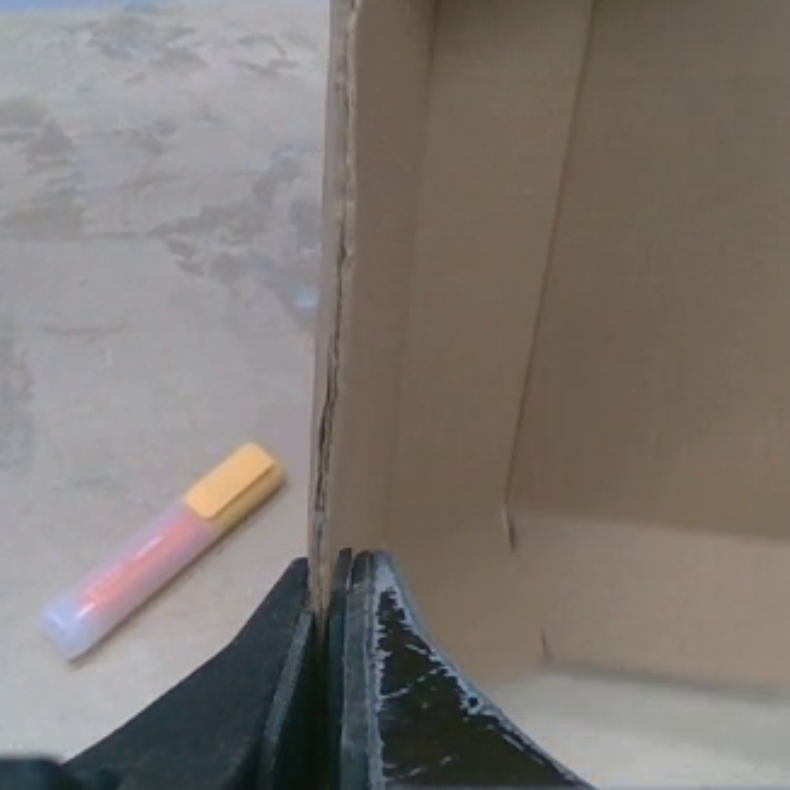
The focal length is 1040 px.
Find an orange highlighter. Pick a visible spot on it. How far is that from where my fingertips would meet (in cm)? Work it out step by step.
Where the fingertips would meet: pixel (345, 568), depth: about 14.8 cm
Orange highlighter: pixel (238, 485), depth: about 43.3 cm
Ahead = object depth - fingertip depth = 43.3 - 14.8 = 28.5 cm
Right of the fingertips: about -6.0 cm
Down from the fingertips: about 1.3 cm
Distance = sqrt(ahead^2 + right^2 + down^2) = sqrt(28.5^2 + (-6.0)^2 + 1.3^2) = 29.2 cm
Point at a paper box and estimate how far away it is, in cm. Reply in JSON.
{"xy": [788, 267], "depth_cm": 36.0}
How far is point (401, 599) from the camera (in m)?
0.125
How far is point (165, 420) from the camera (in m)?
0.460
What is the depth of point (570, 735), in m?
0.420
